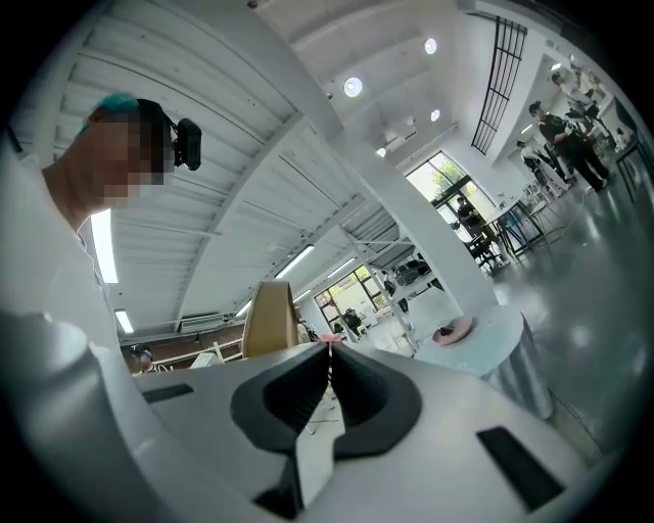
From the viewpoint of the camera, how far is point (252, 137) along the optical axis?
47.92 inches

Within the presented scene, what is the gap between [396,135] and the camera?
184.88 inches

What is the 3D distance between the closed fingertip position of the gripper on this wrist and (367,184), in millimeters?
1407

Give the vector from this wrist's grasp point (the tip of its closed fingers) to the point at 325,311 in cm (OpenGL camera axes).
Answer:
(-11.7, -164.2, -544.8)

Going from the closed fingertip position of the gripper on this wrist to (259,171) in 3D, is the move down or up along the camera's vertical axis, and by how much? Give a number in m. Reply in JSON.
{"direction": "up", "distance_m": 1.047}

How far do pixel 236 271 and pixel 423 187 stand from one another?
7.466 metres

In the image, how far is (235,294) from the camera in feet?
12.669

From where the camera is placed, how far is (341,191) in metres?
2.665

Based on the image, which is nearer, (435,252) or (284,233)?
(435,252)

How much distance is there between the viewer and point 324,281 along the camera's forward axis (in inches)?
221.06

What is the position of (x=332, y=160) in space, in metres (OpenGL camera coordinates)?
(0.055, 1.511, -1.981)

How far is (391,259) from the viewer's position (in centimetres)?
218.0

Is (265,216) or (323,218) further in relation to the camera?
(323,218)

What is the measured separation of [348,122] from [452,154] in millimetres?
5035

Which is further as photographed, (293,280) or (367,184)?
(293,280)

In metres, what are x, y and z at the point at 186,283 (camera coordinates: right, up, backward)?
(-2.689, -0.345, -2.295)

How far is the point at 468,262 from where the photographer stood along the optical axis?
0.817 meters

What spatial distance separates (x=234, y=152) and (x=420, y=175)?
23.738ft

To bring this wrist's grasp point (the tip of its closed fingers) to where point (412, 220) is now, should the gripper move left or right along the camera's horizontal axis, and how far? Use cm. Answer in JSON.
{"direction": "right", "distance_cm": 61.1}

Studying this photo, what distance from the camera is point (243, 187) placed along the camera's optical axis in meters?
1.460

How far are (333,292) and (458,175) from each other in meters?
7.496

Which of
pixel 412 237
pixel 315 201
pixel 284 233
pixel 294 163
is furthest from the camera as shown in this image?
pixel 284 233

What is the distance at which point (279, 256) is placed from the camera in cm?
348.3

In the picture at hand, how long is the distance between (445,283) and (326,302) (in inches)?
191.95

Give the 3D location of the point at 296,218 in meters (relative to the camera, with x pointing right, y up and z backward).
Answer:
(-0.580, 0.856, -2.696)

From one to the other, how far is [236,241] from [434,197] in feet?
23.643

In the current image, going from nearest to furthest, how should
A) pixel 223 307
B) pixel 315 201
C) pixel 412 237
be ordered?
pixel 412 237
pixel 315 201
pixel 223 307
